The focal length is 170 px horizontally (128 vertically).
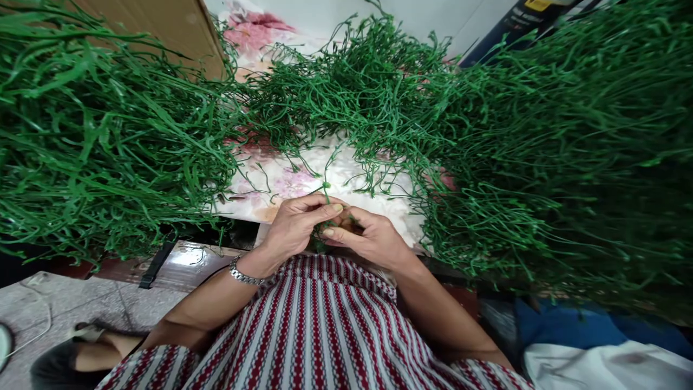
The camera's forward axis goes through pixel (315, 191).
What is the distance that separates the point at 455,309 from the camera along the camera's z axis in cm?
21.2

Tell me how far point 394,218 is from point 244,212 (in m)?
0.236

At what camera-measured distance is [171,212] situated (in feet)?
0.636

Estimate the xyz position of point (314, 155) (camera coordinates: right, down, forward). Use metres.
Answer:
(-0.001, -0.086, 0.308)

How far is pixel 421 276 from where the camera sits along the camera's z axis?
198 millimetres

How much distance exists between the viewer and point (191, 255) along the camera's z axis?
489mm

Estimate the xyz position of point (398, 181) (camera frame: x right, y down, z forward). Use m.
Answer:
(0.148, -0.024, 0.301)

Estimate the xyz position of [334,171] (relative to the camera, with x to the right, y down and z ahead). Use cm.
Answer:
(3.5, -4.7, 29.8)

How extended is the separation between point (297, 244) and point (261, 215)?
0.335 ft

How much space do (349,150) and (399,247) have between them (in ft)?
0.732

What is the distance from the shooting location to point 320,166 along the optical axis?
0.301 m

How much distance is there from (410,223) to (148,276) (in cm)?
68.0

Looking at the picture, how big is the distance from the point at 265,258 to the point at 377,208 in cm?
19.1

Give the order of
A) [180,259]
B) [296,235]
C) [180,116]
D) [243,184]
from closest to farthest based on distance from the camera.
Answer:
1. [296,235]
2. [180,116]
3. [243,184]
4. [180,259]

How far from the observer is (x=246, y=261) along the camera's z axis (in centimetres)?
19.6

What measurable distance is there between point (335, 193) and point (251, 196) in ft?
0.447

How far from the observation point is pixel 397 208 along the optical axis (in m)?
0.280

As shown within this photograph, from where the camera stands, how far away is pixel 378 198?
0.285 meters

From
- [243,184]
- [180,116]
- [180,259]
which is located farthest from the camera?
[180,259]

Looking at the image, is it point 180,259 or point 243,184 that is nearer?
point 243,184

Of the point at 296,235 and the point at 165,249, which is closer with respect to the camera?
the point at 296,235

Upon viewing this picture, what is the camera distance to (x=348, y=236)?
0.209m
